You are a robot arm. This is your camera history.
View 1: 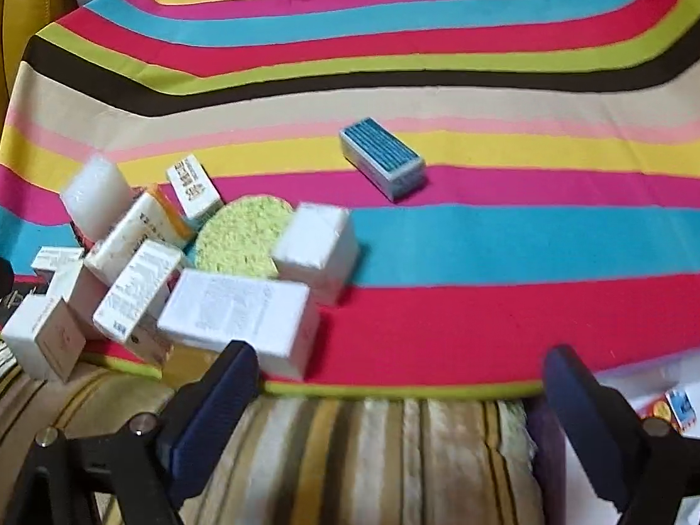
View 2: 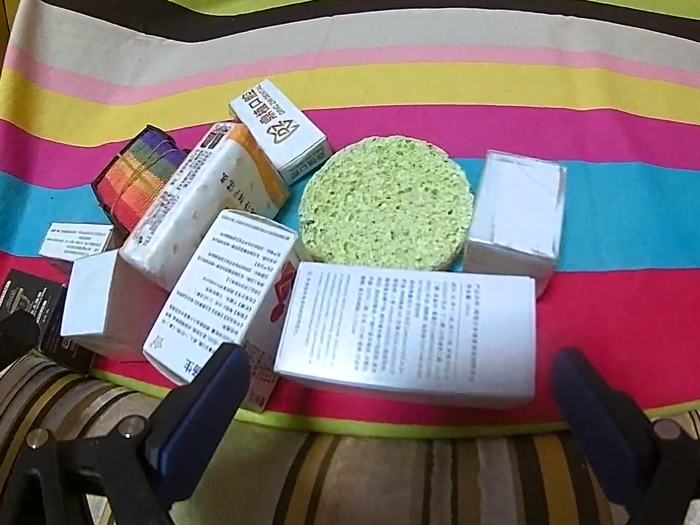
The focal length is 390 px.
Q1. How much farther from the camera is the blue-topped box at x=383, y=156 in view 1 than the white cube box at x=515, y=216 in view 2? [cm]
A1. 14.2 cm

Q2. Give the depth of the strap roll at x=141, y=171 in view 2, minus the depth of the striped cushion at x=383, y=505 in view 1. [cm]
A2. 4.2 cm

